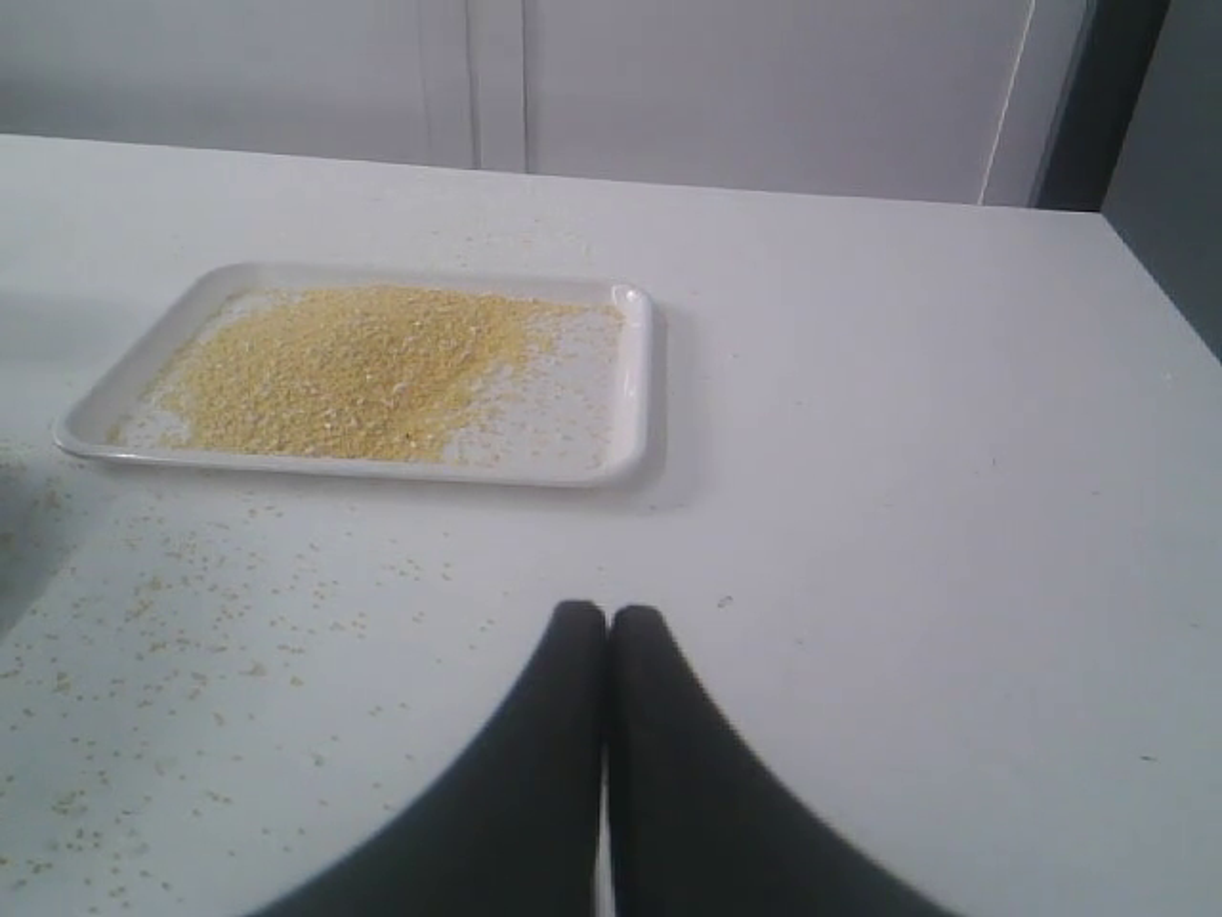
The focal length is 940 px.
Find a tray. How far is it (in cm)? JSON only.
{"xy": [569, 430], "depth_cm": 44.9}
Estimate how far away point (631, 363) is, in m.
0.50
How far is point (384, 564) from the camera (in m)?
0.38
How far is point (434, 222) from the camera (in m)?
0.64
